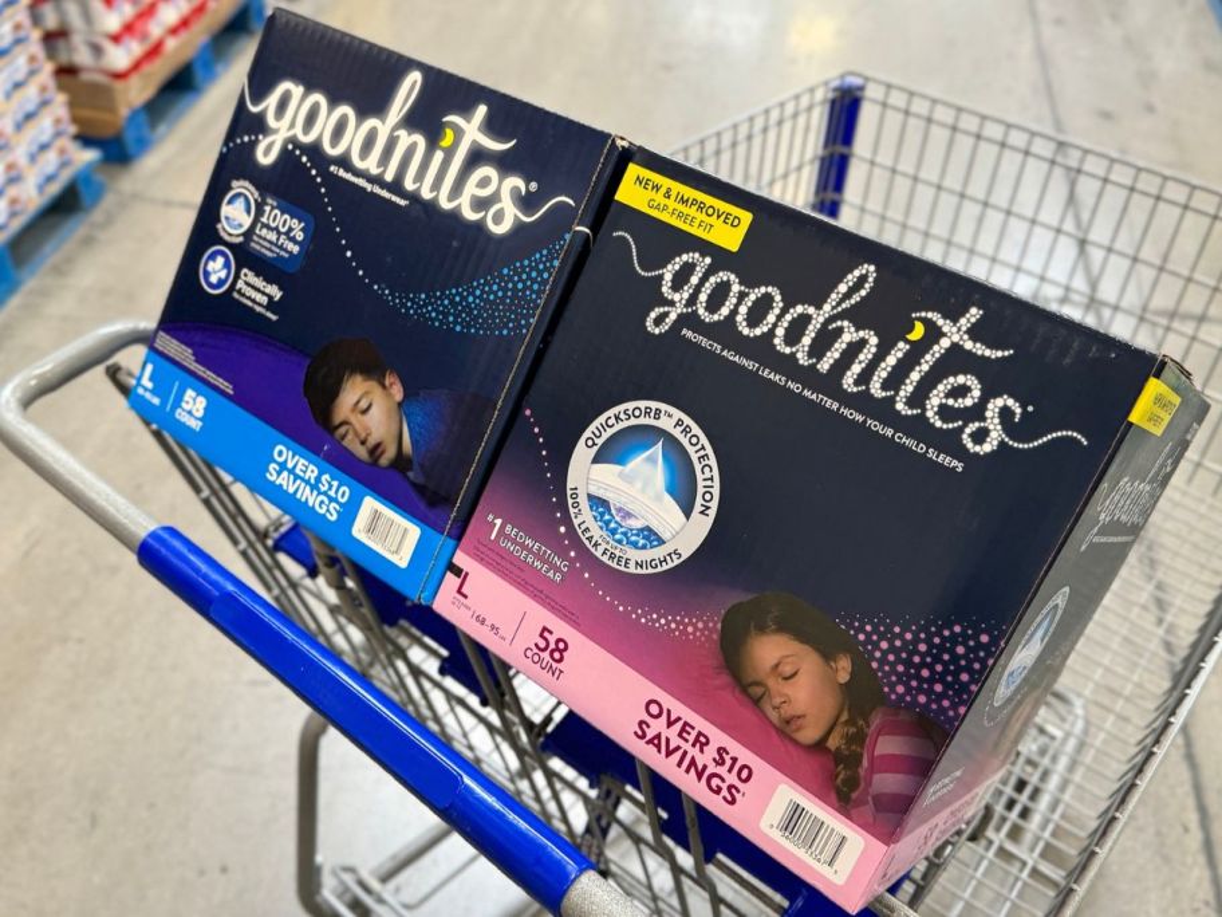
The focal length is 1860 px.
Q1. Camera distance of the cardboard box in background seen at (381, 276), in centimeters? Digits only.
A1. 128.6

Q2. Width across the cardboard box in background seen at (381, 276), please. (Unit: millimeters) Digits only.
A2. 330

